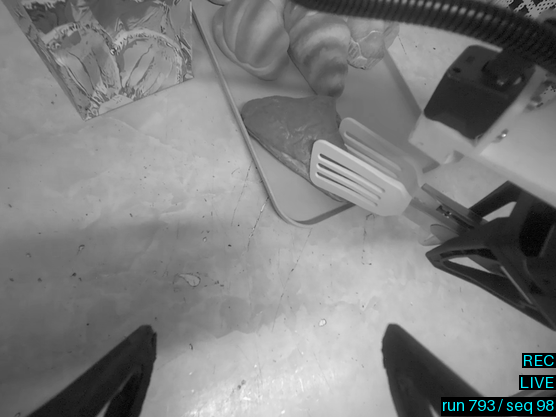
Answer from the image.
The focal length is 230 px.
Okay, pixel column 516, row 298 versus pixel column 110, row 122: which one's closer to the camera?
pixel column 516, row 298

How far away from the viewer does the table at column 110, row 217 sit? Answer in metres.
0.184 meters

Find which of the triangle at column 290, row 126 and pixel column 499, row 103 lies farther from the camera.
the triangle at column 290, row 126

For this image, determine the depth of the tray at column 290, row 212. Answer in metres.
0.239 meters

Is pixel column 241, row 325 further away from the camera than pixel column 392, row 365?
yep

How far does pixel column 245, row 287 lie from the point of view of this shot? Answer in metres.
0.206 meters

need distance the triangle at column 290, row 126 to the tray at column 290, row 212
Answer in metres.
0.079 meters

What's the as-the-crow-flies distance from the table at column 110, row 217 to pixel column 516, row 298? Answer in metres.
0.292 meters

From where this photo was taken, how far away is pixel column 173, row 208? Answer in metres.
0.203 meters

